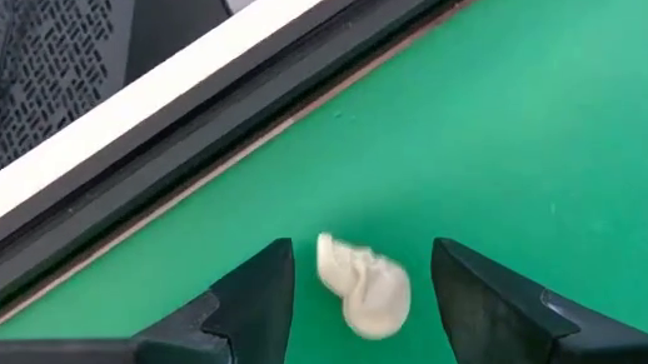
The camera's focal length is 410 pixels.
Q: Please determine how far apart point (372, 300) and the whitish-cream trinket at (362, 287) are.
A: 0.5 cm
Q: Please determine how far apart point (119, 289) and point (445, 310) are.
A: 9.9 cm
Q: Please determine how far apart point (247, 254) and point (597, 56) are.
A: 13.6 cm
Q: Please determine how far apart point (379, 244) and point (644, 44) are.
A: 11.6 cm
